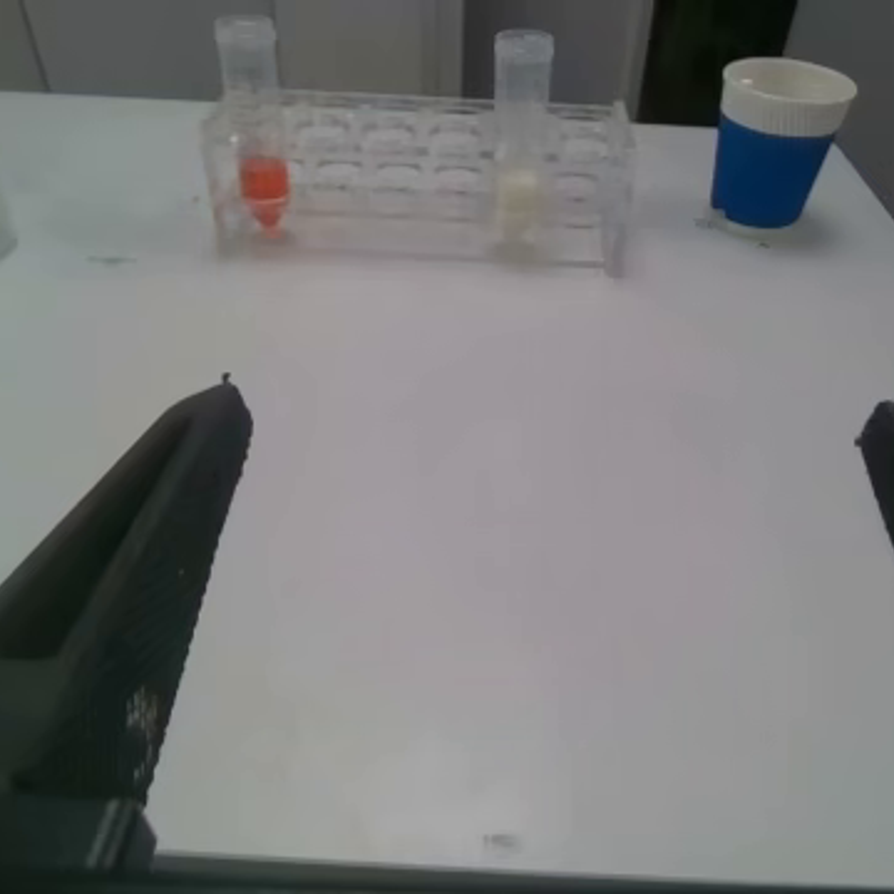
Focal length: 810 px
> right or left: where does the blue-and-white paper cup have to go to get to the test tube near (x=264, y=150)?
left
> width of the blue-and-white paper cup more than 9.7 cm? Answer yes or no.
no
